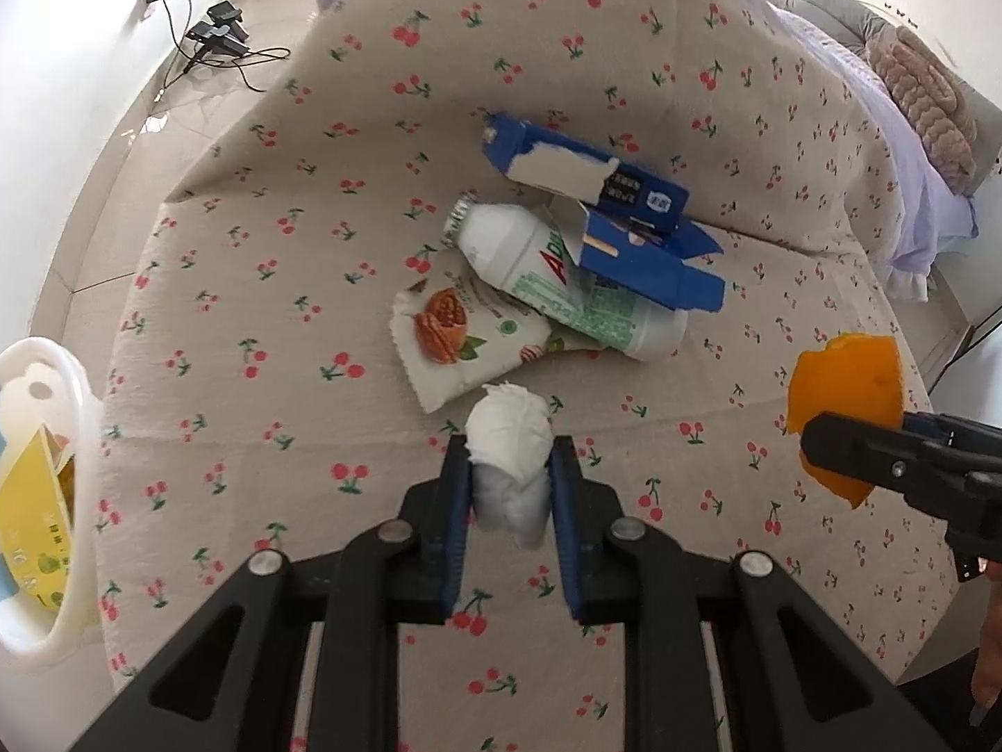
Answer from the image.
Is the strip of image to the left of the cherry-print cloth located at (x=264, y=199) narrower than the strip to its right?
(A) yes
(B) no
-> (A)
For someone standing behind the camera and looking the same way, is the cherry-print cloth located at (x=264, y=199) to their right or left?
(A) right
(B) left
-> (B)
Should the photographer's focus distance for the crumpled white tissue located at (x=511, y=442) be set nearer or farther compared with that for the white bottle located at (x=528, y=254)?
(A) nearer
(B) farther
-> (A)
